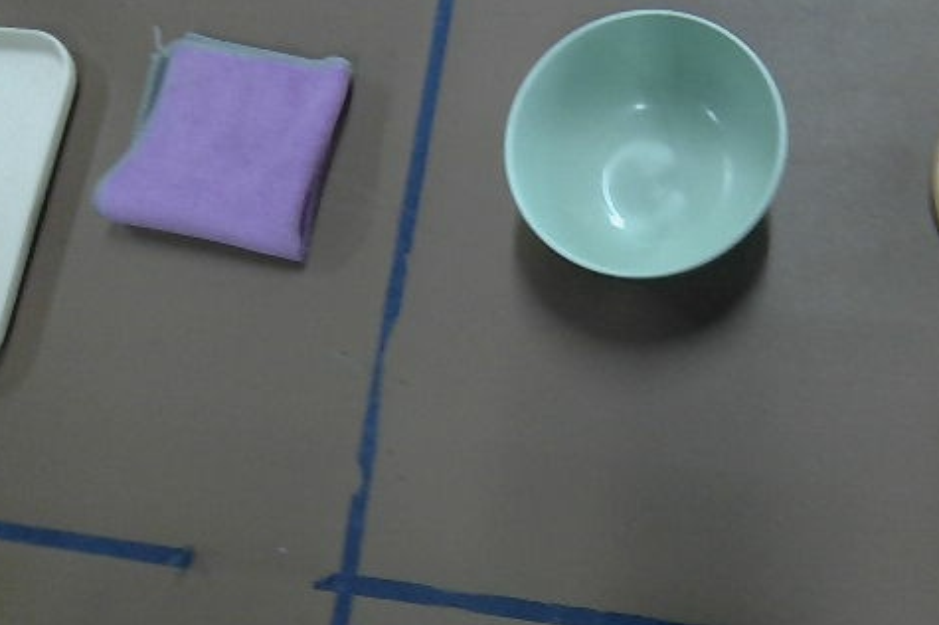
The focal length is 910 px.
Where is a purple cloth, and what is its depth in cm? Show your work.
Pixel: (224, 163)
Edges: (201, 238), (243, 46)
Size in pixels = √((243 - 201)² + (238 - 46)²) = 197 px
True size ≈ 11.9 cm
Depth = focal length · true size / size in pixels = 910 · 11.9 / 197 = 55.0 cm
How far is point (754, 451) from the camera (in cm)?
45.2
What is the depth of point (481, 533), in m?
0.47
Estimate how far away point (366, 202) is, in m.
0.51
